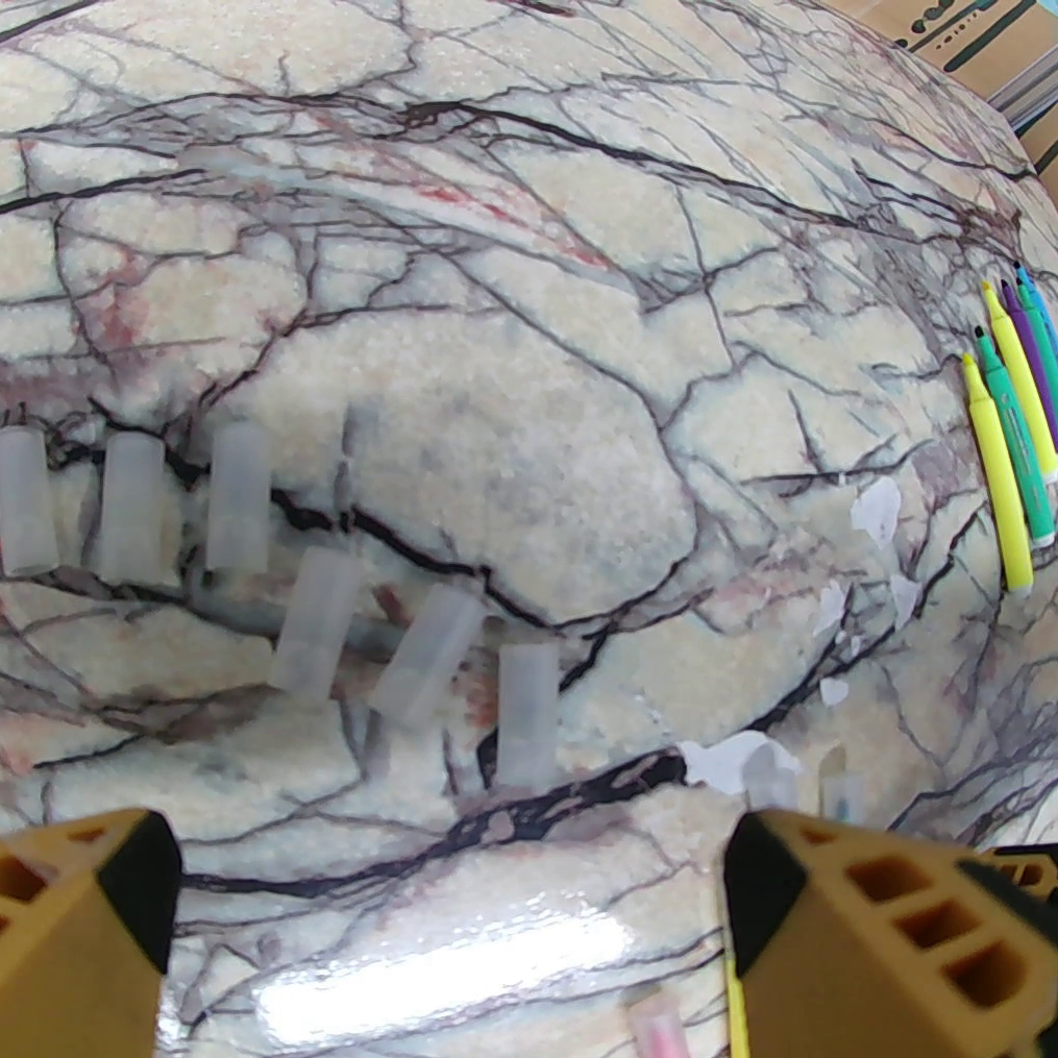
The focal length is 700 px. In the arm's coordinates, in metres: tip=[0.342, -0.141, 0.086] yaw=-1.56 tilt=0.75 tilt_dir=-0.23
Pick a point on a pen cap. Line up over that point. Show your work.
Pen cap: pixel (22, 491)
Where the gripper would land: (351, 770)
Offset right in the picture ≈ -0.087 m
Offset up in the picture ≈ 0.065 m
Picture right, in the arm's axes = (cos(yaw), sin(yaw)) = (cos(-1.56), sin(-1.56)) = (0.011, -1.000)
Picture up, in the arm's axes = (-sin(yaw), cos(yaw)) = (1.000, 0.011)
Move = offset right × picture right + offset up × picture up = -0.087 × (0.011, -1.000) + 0.065 × (1.000, 0.011) = (0.064, 0.088) m
New position = tip + move = (0.342, -0.141) + (0.064, 0.088) = (0.406, -0.053) m
Distance to move = √(0.064² + 0.088²) = 0.109 m
Lined up before moving (within 0.02 m)? 0.109 ≥ 0.02, so no
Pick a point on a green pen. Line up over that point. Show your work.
Green pen: pixel (995, 375)
Where the gripper would land: (351, 770)
Offset right in the picture ≈ 0.322 m
Offset up in the picture ≈ 0.155 m
Picture right, in the arm's axes = (cos(yaw), sin(yaw)) = (cos(-1.56), sin(-1.56)) = (0.011, -1.000)
Picture up, in the arm's axes = (-sin(yaw), cos(yaw)) = (1.000, 0.011)
Move = offset right × picture right + offset up × picture up = 0.322 × (0.011, -1.000) + 0.155 × (1.000, 0.011) = (0.159, -0.320) m
New position = tip + move = (0.342, -0.141) + (0.159, -0.320) = (0.501, -0.461) m
Distance to move = √(0.159² + (-0.320)²) = 0.357 m
Lined up before moving (within 0.02 m)? 0.357 ≥ 0.02, so no
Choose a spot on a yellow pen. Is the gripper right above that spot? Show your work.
Yellow pen: pixel (1013, 546)
Where the gripper would land: (351, 770)
Offset right in the picture ≈ 0.304 m
Offset up in the picture ≈ 0.063 m
Picture right, in the arm's axes = (cos(yaw), sin(yaw)) = (cos(-1.56), sin(-1.56)) = (0.011, -1.000)
Picture up, in the arm's axes = (-sin(yaw), cos(yaw)) = (1.000, 0.011)
Move = offset right × picture right + offset up × picture up = 0.304 × (0.011, -1.000) + 0.063 × (1.000, 0.011) = (0.066, -0.303) m
New position = tip + move = (0.342, -0.141) + (0.066, -0.303) = (0.408, -0.444) m
Distance to move = √(0.066² + (-0.303)²) = 0.310 m
Lined up (within 0.02 m)? 0.310 ≥ 0.02, so no
